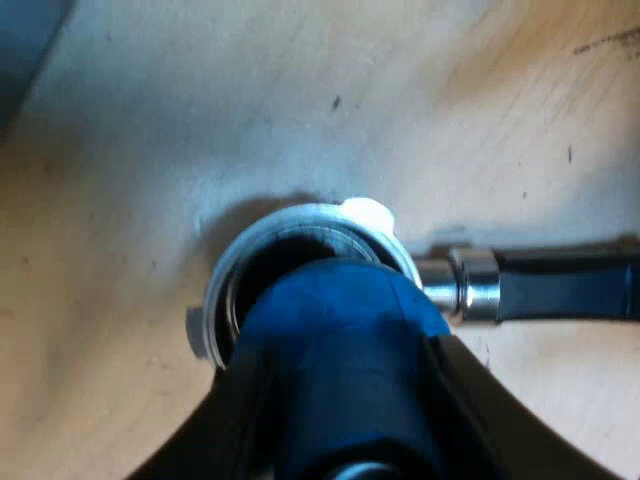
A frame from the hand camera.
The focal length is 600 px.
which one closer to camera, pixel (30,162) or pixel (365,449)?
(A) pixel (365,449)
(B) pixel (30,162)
(A) pixel (365,449)
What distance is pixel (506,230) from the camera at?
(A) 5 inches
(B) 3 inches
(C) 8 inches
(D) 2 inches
(C) 8 inches
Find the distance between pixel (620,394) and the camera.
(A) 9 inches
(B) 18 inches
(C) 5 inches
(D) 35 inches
(A) 9 inches
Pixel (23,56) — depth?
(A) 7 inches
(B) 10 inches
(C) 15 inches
(A) 7 inches
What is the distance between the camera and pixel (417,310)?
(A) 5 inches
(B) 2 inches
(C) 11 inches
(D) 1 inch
(A) 5 inches
